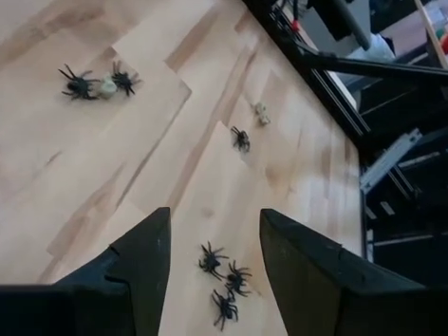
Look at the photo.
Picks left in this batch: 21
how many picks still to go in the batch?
21 picks
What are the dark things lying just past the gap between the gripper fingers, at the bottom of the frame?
They're small black plastic-looking toy spiders.
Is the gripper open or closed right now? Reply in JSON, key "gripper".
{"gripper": "open"}
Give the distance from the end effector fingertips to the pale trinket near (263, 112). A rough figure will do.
Approx. 13 in
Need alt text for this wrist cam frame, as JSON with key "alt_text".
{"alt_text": "Wrist camera view of a gripper over a light wood surface scattered with small black toy spiders and a couple of pale trinkets"}
